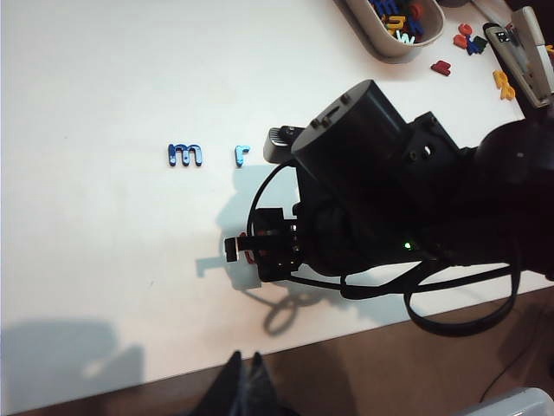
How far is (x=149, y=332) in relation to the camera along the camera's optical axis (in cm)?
35.0

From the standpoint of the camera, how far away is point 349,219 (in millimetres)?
264

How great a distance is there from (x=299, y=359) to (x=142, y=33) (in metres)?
0.94

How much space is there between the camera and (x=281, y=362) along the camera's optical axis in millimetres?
1101

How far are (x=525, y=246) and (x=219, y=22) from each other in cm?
45.3

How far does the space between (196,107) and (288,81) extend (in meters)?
0.13

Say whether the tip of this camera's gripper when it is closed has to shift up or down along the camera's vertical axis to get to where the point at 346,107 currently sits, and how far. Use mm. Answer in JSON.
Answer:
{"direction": "up", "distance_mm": 92}

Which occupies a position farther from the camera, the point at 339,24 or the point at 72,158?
the point at 339,24

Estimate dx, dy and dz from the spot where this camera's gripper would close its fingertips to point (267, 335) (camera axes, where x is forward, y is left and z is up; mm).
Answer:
(287, 8, -85)

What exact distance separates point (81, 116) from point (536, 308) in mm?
1621

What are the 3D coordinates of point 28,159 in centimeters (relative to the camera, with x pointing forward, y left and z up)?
(36.8, 23.8, 4.6)

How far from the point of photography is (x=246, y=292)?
390 mm

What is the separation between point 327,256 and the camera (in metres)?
0.30

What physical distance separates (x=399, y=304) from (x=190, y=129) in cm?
30.3

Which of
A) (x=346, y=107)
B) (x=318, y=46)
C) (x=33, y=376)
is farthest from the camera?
(x=318, y=46)

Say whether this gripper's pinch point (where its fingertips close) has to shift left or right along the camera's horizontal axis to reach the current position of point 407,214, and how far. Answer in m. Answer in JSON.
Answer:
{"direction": "right", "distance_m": 0.077}

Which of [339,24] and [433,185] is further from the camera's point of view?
[339,24]

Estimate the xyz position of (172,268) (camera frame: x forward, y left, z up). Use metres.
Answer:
(0.375, 0.107, -0.056)

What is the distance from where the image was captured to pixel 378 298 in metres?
0.43

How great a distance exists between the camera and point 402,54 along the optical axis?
56.7 cm

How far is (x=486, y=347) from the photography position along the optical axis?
133.0cm

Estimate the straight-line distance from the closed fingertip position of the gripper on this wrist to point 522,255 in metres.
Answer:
0.14

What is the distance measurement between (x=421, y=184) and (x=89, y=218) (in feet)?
0.98

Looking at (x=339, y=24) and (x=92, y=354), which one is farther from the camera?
(x=339, y=24)

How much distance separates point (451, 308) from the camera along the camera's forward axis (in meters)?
0.46

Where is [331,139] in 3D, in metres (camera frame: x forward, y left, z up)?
(0.207, -0.025, 0.036)

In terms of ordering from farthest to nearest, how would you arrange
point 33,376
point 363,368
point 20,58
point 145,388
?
1. point 363,368
2. point 20,58
3. point 145,388
4. point 33,376
